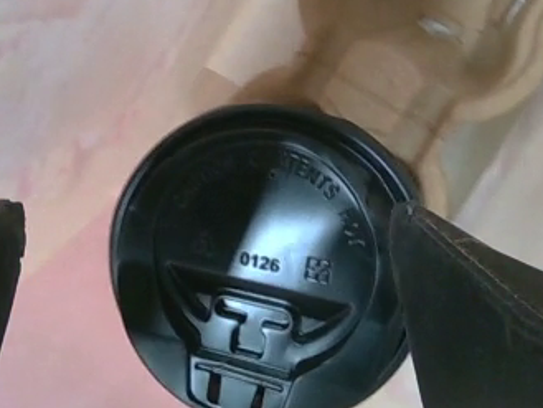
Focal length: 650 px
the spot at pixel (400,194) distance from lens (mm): 162
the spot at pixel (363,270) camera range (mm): 161
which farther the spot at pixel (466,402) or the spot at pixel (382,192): spot at pixel (382,192)
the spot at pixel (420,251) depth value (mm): 132
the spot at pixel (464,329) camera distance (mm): 108
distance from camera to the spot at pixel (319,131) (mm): 159
